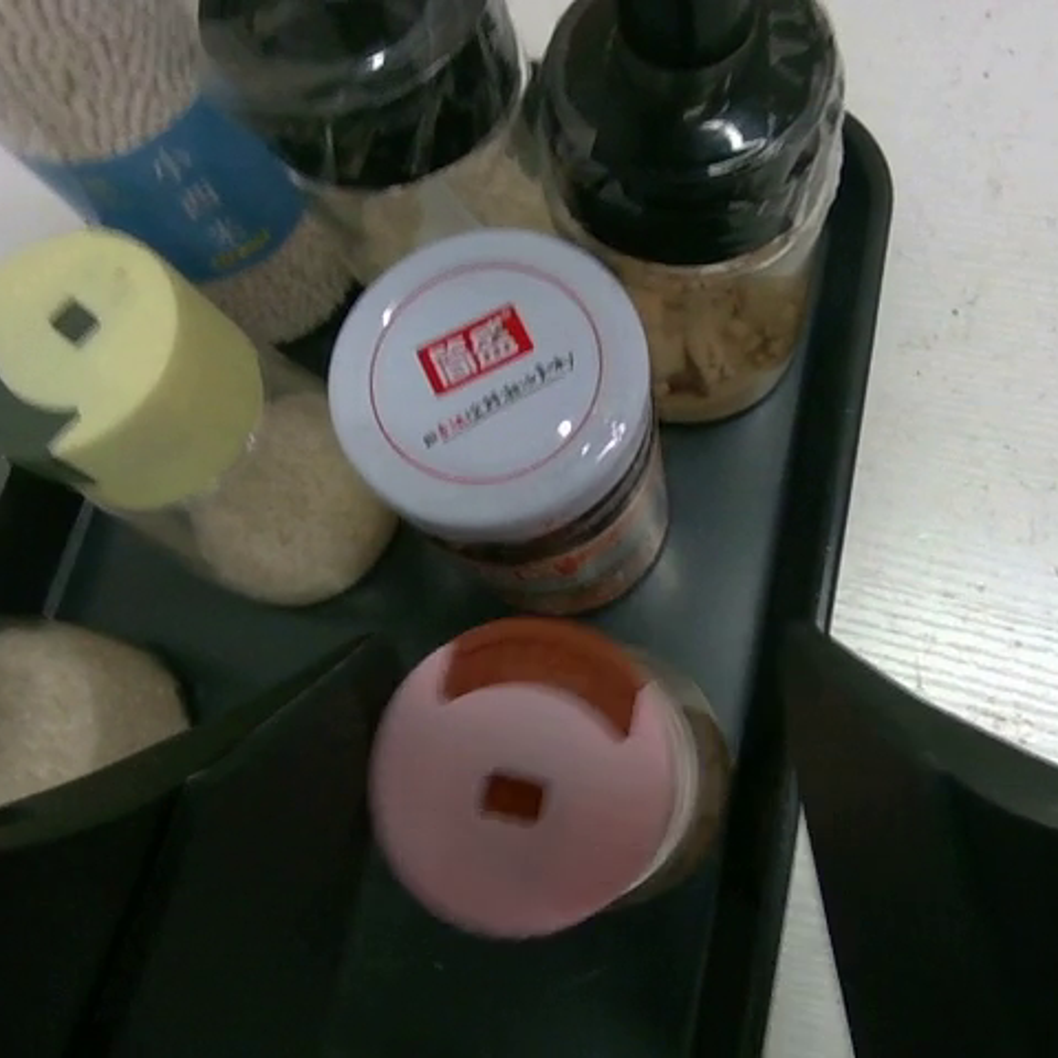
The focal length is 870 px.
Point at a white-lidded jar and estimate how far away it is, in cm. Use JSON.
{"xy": [492, 408], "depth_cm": 15.8}
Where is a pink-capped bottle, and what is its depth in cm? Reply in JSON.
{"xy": [532, 776], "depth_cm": 12.6}
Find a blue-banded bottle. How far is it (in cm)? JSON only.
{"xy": [128, 133], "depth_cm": 18.6}
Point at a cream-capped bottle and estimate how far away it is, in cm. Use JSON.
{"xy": [102, 371], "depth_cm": 15.5}
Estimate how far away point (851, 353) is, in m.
0.23
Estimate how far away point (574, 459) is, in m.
0.15
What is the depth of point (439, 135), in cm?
17.7
